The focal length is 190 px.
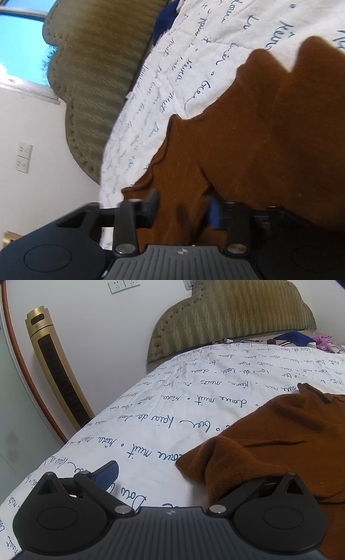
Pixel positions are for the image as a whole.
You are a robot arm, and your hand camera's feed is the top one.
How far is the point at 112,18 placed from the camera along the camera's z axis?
104.3cm

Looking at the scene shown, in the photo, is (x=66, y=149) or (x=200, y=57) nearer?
(x=200, y=57)

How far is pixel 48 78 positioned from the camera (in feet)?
2.996

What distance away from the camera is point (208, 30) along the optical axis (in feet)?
0.840

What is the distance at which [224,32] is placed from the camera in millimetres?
216

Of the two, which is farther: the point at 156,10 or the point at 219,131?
the point at 156,10

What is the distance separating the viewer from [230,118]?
0.518 ft

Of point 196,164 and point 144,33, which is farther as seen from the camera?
point 144,33

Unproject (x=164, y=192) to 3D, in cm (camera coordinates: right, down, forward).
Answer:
(-0.9, 6.3, 22.2)

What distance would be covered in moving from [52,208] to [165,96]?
1.054 meters

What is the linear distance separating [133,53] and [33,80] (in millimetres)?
680

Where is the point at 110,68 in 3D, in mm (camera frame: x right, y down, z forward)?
(-380, -433, 1051)

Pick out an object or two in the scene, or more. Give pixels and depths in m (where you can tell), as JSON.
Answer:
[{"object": "olive headboard", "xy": [100, 62], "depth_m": 1.025}, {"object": "brown garment", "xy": [299, 144]}, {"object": "white script-printed quilt", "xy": [273, 11], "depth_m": 0.138}]

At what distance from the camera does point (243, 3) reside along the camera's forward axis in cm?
18.9

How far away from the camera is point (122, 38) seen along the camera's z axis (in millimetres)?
1076

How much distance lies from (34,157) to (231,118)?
3.792 ft

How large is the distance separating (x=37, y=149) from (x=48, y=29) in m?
0.776

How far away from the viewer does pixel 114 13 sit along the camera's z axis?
1048mm
